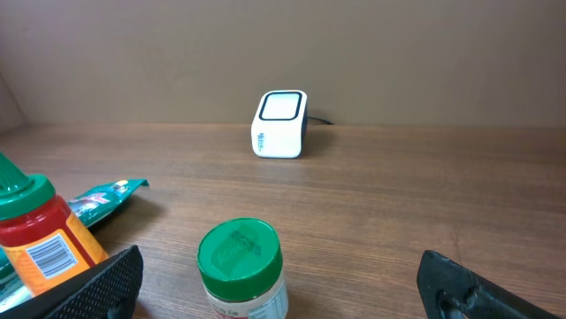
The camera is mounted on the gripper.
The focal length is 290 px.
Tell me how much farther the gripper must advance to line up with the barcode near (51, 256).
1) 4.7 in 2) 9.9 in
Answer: 1)
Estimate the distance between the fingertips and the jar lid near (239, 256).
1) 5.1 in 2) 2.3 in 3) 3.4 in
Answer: 1)
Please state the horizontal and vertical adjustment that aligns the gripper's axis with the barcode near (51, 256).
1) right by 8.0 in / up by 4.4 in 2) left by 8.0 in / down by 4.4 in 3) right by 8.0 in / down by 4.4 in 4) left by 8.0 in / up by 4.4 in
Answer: 2)
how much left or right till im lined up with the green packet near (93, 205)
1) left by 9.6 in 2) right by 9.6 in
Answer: 1)
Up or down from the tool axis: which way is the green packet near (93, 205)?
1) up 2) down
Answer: 2)
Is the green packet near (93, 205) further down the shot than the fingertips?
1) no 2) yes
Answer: 1)
